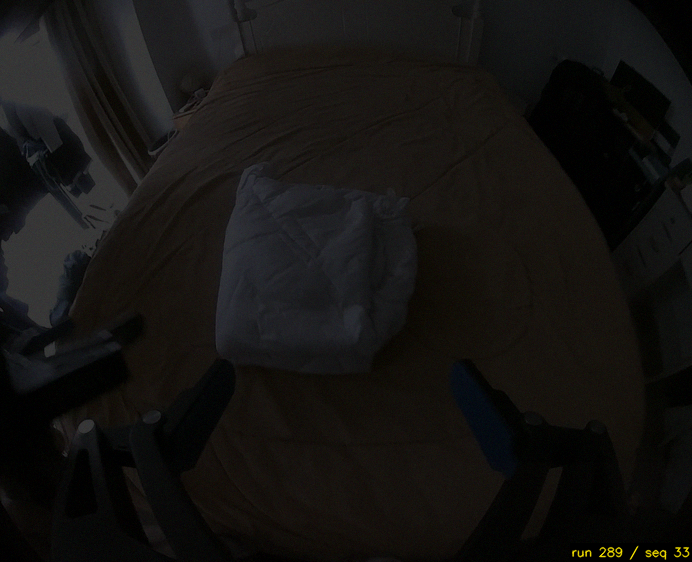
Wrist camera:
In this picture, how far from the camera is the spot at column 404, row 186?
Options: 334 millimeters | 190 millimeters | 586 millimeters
586 millimeters
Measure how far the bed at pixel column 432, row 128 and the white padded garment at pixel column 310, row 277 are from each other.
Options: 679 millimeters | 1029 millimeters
679 millimeters
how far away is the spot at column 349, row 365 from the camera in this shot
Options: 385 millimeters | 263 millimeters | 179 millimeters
385 millimeters
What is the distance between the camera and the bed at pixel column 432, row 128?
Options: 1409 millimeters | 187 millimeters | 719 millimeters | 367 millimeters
719 millimeters
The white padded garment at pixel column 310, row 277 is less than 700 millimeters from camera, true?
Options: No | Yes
Yes
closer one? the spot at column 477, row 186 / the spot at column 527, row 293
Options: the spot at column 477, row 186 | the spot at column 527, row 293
the spot at column 527, row 293
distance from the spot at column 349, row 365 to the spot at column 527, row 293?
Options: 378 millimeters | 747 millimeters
378 millimeters
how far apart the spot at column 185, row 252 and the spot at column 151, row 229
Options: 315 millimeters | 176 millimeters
176 millimeters
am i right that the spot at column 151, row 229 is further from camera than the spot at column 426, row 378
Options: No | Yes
Yes
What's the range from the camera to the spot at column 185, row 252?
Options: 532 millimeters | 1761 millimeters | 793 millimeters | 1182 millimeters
532 millimeters
